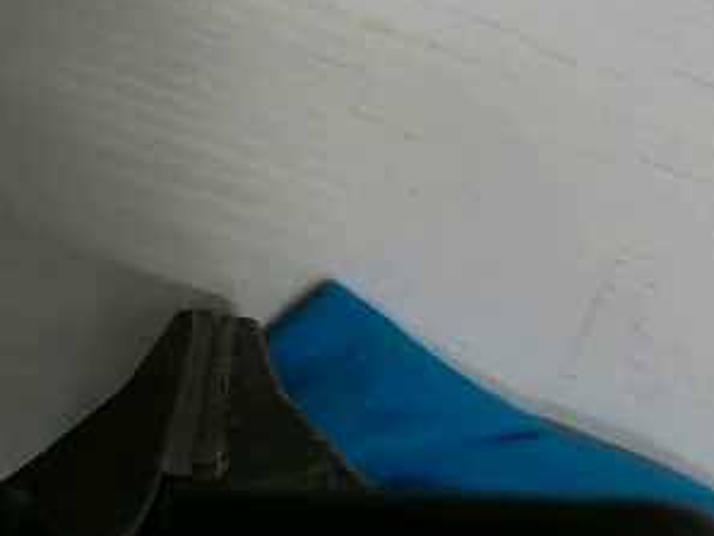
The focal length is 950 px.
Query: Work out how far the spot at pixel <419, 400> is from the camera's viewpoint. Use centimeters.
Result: 16.8 centimeters.
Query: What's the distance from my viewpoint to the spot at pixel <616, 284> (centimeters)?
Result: 17.3 centimeters.
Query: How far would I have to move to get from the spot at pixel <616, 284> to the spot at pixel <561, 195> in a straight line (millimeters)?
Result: 22 millimeters.
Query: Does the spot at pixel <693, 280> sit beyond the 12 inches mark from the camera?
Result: No.
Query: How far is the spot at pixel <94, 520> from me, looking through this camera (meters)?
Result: 0.071 meters.
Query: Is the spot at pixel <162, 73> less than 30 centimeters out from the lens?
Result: Yes.
